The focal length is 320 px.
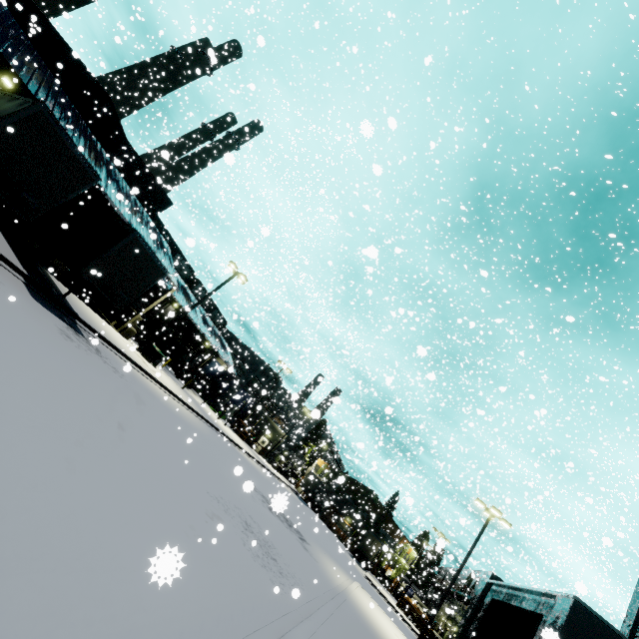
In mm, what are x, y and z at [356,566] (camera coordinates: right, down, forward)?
(4688, 30938, 40000)

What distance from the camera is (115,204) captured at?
2108 centimetres

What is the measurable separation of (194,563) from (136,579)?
83.8 inches

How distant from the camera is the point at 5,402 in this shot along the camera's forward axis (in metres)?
5.37

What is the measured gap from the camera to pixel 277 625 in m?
7.14

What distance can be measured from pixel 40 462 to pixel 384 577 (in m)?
57.8

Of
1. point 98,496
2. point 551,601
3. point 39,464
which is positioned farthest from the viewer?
point 551,601

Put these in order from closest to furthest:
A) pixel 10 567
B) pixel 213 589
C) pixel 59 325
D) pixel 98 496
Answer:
pixel 10 567
pixel 98 496
pixel 213 589
pixel 59 325

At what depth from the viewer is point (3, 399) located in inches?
213

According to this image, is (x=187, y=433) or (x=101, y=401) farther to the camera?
(x=187, y=433)

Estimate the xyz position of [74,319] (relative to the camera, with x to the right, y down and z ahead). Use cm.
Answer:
(-1141, 2, 1488)

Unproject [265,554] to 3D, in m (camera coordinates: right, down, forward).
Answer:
(-1.88, 8.11, 11.02)

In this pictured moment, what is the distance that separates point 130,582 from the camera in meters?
4.47

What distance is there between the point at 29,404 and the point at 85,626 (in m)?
4.25

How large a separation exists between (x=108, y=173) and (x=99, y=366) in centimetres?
1713

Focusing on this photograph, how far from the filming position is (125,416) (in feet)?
33.3

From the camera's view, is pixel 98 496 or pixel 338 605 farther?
pixel 338 605

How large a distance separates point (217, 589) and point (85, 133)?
27.2m

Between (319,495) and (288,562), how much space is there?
150 ft

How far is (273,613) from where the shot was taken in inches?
304

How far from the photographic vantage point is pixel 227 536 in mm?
9273

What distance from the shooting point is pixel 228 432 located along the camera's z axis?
33.5m

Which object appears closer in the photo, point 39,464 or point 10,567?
point 10,567
